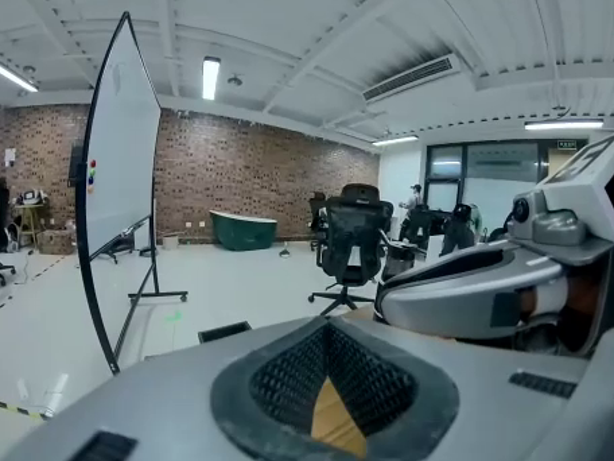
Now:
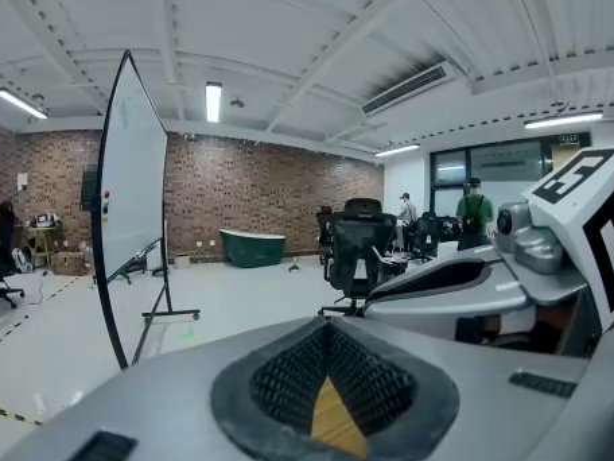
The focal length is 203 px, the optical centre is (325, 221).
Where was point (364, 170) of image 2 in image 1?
[359, 158]
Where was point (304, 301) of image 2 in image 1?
[294, 288]
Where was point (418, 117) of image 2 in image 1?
[418, 109]
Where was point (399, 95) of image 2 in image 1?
[402, 83]
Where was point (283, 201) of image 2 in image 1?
[276, 185]
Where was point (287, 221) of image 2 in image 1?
[279, 205]
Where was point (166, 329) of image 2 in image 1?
[152, 311]
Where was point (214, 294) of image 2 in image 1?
[203, 276]
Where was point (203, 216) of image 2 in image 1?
[194, 196]
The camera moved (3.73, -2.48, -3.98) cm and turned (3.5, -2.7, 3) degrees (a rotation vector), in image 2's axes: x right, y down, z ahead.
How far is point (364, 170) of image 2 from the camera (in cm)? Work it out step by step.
Same point in image 1: (359, 158)
Lens distortion: small
With the camera's turn undone = (359, 158) rotated by (-3.5, 2.7, -3) degrees = (365, 169)
Disparity in x = 365 - 364 = 1 px, too small to triangulate
Depth: about 548.6 cm
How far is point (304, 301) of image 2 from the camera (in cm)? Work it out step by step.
Same point in image 1: (294, 288)
Lens distortion: small
With the camera's turn undone = (294, 288) rotated by (-3.5, 2.7, -3) degrees = (307, 303)
Disparity in x = 307 - 304 = 3 px, too small to triangulate
Depth: about 234.0 cm
